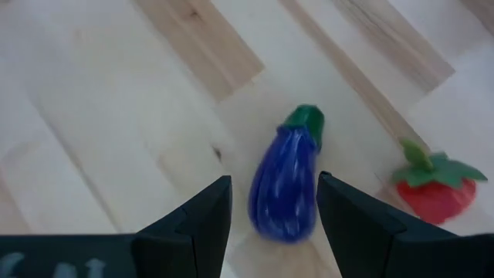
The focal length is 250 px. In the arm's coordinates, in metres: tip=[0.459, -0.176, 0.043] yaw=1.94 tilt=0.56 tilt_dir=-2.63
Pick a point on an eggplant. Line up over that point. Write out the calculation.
Eggplant: pixel (285, 185)
Spot straight below the gripper: (272, 185)
Gap right in the image ≈ 0.006 m
Gap up in the image ≈ 0.000 m
Image right, in the arm's axes = (cos(yaw), sin(yaw)) = (cos(1.94), sin(1.94)) = (-0.361, 0.933)
Image up, in the arm's axes = (-sin(yaw), cos(yaw)) = (-0.933, -0.361)
Move = gap right × image right + gap up × image up = 0.006 × (-0.361, 0.933) + 0.000 × (-0.933, -0.361) = (-0.002, 0.006) m
Target = tip + move = (0.459, -0.176) + (-0.002, 0.006) = (0.457, -0.170) m
Length of the move = √((-0.002)² + 0.006²) = 0.006 m
Already lined up (within 0.02 m)? 0.006 < 0.02, so yes
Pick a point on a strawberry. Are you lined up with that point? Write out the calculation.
Strawberry: pixel (432, 193)
Spot straight below the gripper: (272, 185)
Gap right in the image ≈ 0.077 m
Gap up in the image ≈ -0.004 m
Image right, in the arm's axes = (cos(yaw), sin(yaw)) = (cos(1.94), sin(1.94)) = (-0.361, 0.933)
Image up, in the arm's axes = (-sin(yaw), cos(yaw)) = (-0.933, -0.361)
Move = gap right × image right + gap up × image up = 0.077 × (-0.361, 0.933) + (-0.004) × (-0.933, -0.361) = (-0.024, 0.073) m
Target = tip + move = (0.459, -0.176) + (-0.024, 0.073) = (0.435, -0.103) m
Length of the move = √((-0.024)² + 0.073²) = 0.077 m
Lined up (within 0.02 m)? 0.077 ≥ 0.02, so no
